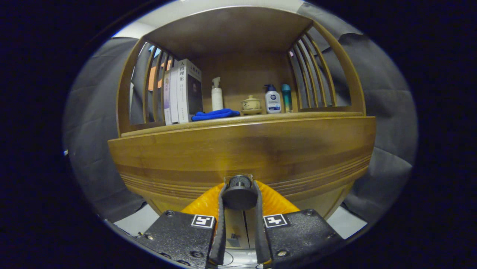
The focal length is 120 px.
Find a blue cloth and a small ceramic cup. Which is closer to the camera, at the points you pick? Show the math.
Blue cloth: at (222, 113), depth ≈ 35.9 cm
Small ceramic cup: at (250, 104), depth ≈ 41.3 cm
Compare the depths: 35.9 < 41.3
Answer: blue cloth
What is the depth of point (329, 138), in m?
0.15
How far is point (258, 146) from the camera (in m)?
0.15
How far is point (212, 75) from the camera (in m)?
0.46
